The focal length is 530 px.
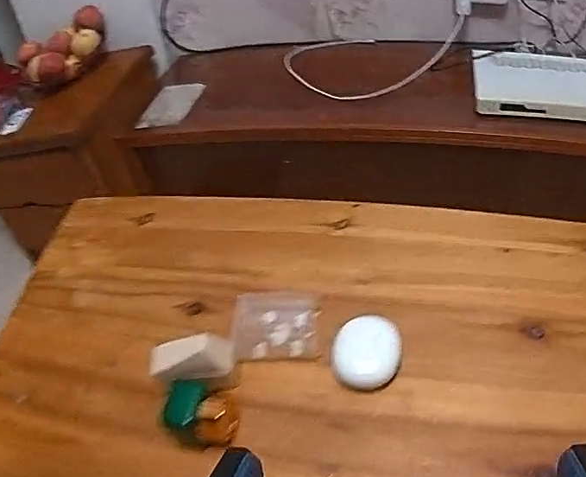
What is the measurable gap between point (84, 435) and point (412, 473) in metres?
0.25

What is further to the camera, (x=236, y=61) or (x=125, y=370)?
(x=236, y=61)

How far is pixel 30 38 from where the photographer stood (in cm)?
138.9

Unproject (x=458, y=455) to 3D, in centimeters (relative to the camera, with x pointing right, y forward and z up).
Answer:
(10.3, 30.7, -13.8)

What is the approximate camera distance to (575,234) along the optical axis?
0.41m

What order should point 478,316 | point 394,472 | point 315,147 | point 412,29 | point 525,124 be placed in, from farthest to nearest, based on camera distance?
point 412,29 → point 315,147 → point 525,124 → point 478,316 → point 394,472

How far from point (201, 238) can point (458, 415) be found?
0.28 m

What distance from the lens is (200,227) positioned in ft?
1.64

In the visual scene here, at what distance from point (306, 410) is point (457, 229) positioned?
0.663 ft

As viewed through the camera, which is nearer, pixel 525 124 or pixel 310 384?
pixel 310 384

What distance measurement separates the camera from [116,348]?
421mm

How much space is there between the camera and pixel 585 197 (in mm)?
1025

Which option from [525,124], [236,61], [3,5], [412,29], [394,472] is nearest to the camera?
[394,472]

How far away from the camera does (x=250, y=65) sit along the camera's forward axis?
1352 mm

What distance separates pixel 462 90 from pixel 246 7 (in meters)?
0.63

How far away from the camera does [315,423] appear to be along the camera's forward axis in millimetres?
344

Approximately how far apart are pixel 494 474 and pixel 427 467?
4.3 centimetres

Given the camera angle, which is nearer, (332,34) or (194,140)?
(194,140)

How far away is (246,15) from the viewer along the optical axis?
53.54 inches

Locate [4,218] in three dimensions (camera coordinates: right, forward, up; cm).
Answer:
(-84.9, 139.8, 8.7)

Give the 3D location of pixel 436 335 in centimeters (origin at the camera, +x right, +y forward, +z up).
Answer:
(10.3, 37.2, -7.0)

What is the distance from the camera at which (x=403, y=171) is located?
1.12m

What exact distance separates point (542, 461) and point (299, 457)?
160 millimetres
